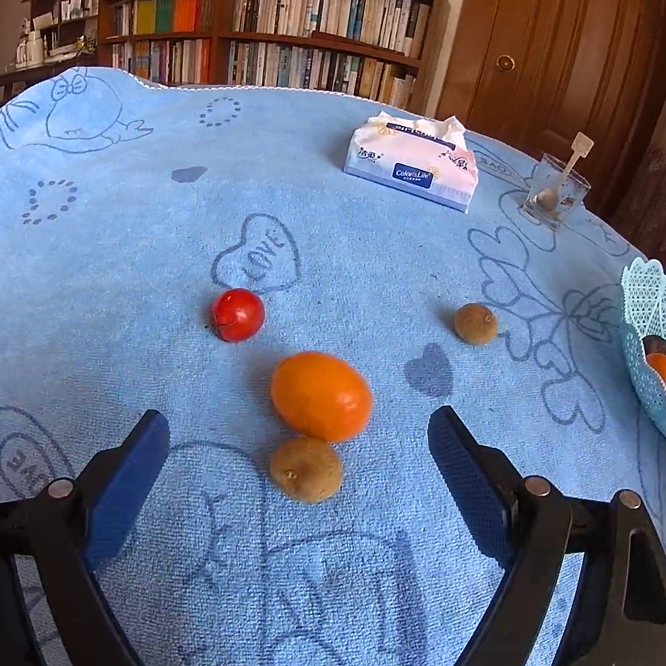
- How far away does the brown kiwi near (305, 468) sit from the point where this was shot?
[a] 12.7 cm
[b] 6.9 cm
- [a] 12.7 cm
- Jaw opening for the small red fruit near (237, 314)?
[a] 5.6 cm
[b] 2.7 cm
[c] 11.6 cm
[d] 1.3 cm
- [b] 2.7 cm
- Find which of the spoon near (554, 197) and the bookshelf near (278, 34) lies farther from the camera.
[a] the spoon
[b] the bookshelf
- [b] the bookshelf
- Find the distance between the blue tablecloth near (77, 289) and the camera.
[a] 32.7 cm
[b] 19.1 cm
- [b] 19.1 cm
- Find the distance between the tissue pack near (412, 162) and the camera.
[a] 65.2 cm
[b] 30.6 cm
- [b] 30.6 cm
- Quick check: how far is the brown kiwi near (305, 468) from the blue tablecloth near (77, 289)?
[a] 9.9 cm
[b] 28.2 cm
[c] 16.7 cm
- [c] 16.7 cm
